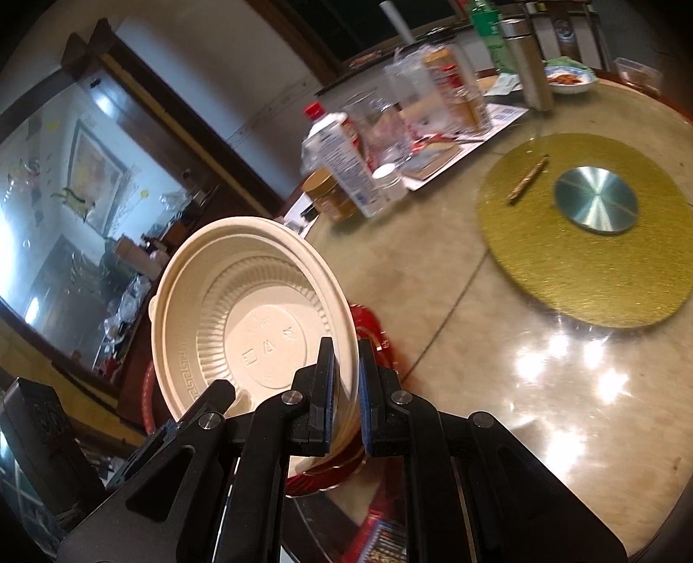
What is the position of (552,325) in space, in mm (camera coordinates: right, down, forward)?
(198, 40, 194)

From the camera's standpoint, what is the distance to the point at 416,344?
0.274 metres

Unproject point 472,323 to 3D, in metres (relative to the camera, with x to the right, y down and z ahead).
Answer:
(0.132, 0.042, 0.249)

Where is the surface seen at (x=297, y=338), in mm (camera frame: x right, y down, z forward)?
(-27, 33, 157)

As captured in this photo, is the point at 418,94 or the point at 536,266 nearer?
the point at 536,266

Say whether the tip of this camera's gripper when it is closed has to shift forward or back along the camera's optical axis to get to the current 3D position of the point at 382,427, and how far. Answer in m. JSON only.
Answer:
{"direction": "back", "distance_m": 0.057}

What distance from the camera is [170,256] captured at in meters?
1.021

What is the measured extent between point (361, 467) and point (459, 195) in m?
0.365

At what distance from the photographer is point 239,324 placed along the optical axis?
17.3 cm

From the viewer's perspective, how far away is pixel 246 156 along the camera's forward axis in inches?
65.62

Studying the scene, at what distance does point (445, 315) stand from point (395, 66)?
43.2cm

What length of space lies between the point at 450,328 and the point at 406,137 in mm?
322

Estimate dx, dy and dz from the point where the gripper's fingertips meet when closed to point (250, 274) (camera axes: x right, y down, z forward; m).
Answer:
(-0.061, -0.042, 0.037)

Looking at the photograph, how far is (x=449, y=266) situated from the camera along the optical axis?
0.996ft

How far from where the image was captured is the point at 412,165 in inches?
15.54

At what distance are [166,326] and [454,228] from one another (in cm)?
33.8

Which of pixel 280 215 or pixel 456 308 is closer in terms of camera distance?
pixel 456 308

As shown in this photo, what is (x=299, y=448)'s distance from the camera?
0.068 metres

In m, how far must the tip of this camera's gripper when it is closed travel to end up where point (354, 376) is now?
0.024

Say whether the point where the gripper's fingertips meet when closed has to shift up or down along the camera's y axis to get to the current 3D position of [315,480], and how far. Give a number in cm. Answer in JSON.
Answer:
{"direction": "down", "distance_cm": 12.1}

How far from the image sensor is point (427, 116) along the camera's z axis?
1.312 feet

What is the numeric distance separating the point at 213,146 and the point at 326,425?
1.735 metres

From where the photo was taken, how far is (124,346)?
0.774 m

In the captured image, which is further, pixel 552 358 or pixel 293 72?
pixel 293 72

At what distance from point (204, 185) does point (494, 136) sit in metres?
1.461

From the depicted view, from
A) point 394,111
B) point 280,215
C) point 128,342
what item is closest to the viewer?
point 394,111

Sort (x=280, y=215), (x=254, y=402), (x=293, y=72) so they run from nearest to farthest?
(x=254, y=402)
(x=280, y=215)
(x=293, y=72)
